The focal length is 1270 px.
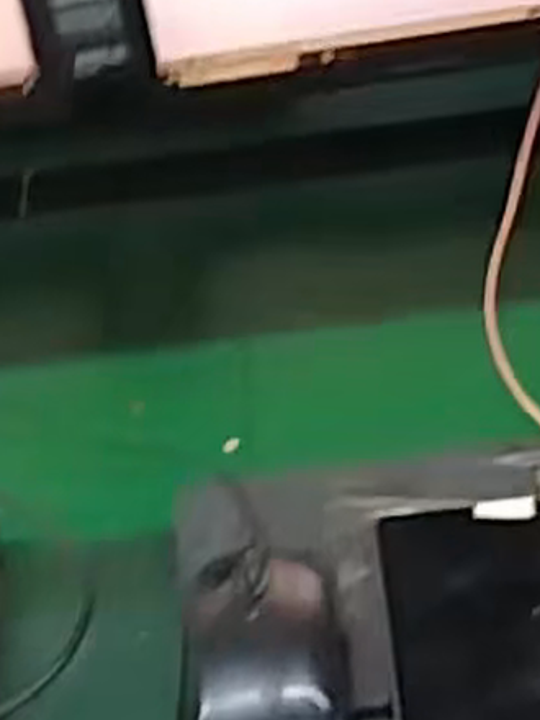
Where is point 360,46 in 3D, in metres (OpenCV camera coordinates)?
(0.058, -0.200, 0.795)

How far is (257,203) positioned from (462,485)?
342 mm

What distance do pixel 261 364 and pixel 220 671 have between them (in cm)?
24.5

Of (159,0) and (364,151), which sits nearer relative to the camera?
(159,0)

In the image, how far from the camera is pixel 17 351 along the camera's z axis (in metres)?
0.88

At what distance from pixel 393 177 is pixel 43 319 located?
258 millimetres

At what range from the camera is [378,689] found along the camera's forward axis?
488 mm

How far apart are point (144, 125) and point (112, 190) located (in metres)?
0.05

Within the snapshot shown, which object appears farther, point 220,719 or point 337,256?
point 337,256

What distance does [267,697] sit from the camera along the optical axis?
1.560 feet

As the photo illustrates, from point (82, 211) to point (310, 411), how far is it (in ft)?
0.86

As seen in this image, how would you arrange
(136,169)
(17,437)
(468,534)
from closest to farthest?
(468,534), (17,437), (136,169)

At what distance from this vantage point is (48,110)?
31.72 inches

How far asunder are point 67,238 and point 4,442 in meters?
0.22

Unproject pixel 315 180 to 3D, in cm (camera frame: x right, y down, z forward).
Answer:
(3.0, -12.0, 84.1)

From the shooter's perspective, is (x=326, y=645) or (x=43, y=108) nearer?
(x=326, y=645)

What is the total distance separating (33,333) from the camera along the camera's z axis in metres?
0.88

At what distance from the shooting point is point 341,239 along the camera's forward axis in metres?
0.86

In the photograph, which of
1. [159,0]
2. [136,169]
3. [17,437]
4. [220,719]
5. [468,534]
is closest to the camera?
[220,719]

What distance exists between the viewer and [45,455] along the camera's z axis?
2.191 ft

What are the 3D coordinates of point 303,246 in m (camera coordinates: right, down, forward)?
(0.023, -0.078, 0.860)

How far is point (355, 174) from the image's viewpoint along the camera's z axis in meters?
0.84

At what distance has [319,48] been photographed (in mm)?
791
